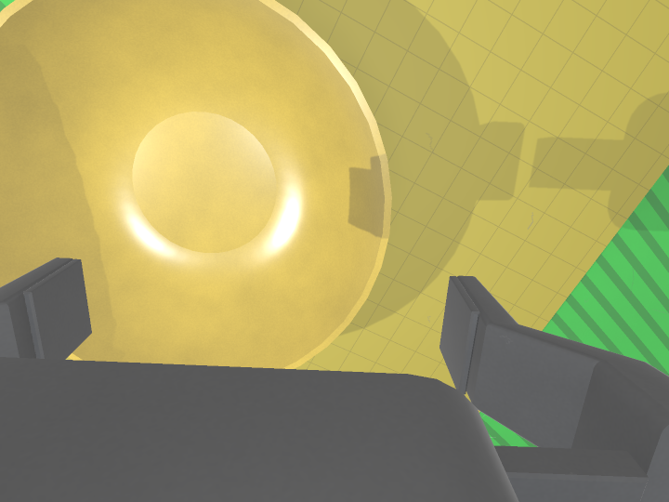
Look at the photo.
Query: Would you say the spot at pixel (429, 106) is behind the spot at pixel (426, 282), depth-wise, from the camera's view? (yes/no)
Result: No.
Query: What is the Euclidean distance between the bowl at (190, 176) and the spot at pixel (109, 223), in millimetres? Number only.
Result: 50
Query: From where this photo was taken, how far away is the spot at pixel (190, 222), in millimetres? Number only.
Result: 242
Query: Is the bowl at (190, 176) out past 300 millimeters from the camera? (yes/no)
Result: No.
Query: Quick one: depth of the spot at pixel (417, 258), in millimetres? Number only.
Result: 255
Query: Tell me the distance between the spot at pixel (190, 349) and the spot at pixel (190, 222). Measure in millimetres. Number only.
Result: 67
